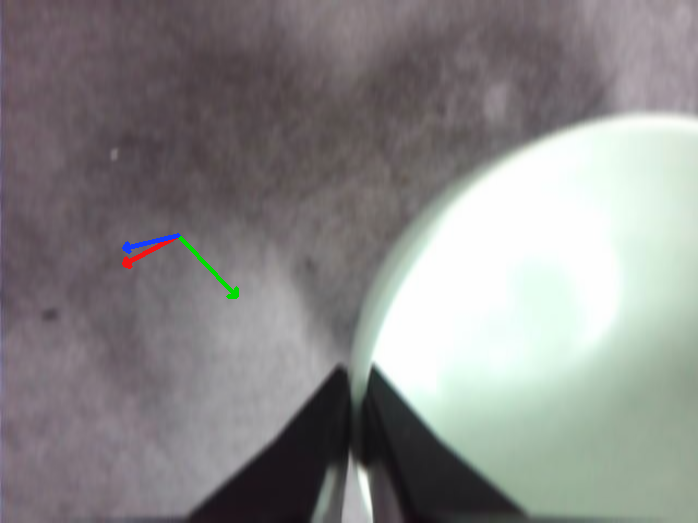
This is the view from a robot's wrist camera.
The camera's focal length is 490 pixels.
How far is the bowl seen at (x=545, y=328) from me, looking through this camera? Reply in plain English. The depth is 16.1 centimeters.
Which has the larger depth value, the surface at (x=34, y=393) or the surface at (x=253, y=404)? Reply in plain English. It would be the surface at (x=253, y=404).
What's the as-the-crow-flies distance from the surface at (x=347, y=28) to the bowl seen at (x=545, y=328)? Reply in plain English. roughly 11.2 centimeters
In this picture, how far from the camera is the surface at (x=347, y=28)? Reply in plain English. About 14.9 centimeters from the camera.
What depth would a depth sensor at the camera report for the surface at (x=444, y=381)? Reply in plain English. Somewhere near 14.8 centimeters.
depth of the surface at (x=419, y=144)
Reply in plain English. About 16.5 centimeters.
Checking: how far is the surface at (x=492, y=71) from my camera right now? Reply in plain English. Its depth is about 16.9 centimeters.
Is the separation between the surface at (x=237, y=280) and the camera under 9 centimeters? no
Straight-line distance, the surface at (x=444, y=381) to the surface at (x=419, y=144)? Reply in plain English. My estimate is 7.7 centimeters.
